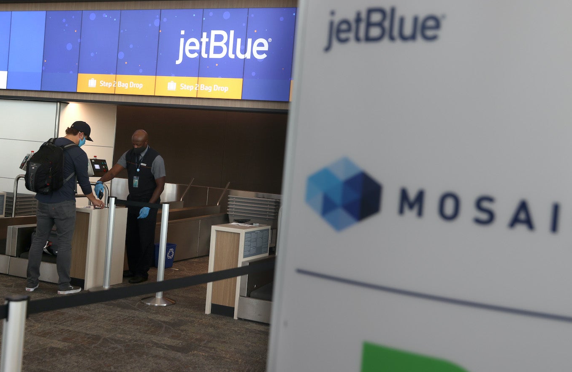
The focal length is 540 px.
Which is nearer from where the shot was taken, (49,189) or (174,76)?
(49,189)

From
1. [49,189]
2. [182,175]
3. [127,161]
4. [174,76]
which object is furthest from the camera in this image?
[182,175]

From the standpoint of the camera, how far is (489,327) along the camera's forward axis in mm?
993

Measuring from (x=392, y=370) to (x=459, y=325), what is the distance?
0.16 meters

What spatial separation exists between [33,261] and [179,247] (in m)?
2.46

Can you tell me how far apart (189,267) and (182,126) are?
527cm

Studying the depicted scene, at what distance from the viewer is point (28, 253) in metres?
6.05

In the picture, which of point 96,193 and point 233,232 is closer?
point 233,232

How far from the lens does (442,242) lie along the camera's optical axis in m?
1.01

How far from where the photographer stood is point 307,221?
43.8 inches

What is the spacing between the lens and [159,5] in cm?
721

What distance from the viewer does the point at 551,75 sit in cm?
95

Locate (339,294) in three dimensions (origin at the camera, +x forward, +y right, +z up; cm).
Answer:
(110, 11, -22)

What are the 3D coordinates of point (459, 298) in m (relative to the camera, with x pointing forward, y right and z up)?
(1.00, 0.33, -0.21)

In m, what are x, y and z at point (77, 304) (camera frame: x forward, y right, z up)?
(1.86, -0.71, -0.41)

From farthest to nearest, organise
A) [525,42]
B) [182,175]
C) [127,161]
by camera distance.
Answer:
[182,175]
[127,161]
[525,42]

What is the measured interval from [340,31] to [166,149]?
11084mm

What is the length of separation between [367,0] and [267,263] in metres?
1.70

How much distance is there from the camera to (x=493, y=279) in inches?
38.7

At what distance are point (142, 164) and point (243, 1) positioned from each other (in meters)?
2.52

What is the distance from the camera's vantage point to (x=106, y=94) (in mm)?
7539

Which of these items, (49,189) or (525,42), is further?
(49,189)

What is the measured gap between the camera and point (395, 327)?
1.05 meters
